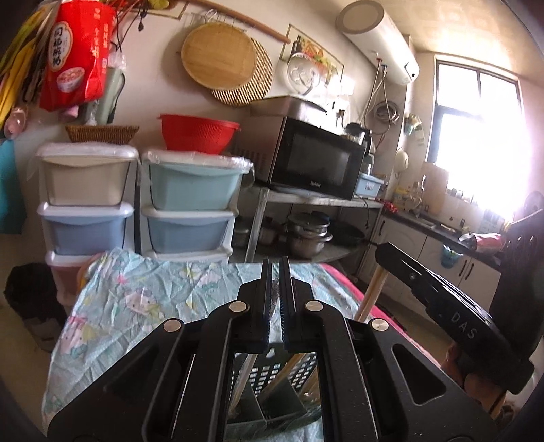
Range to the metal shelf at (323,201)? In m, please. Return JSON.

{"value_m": 0.913}

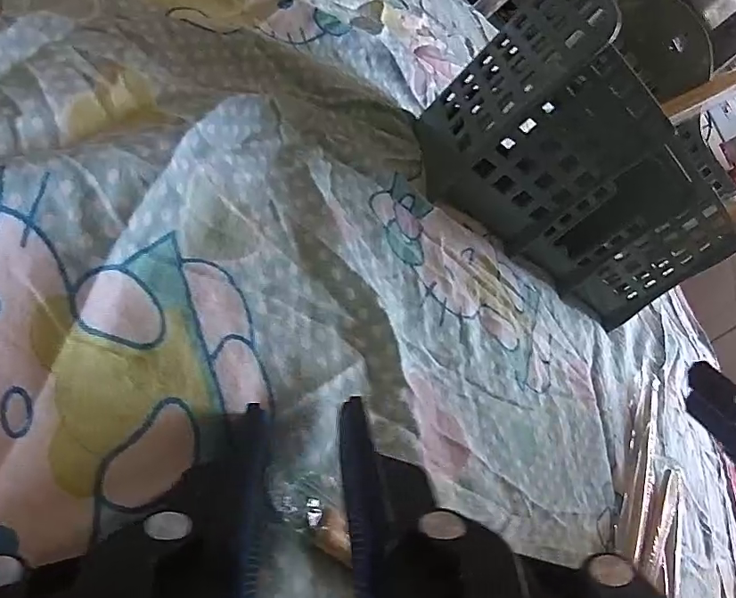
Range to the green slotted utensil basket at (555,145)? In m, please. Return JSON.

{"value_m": 0.225}

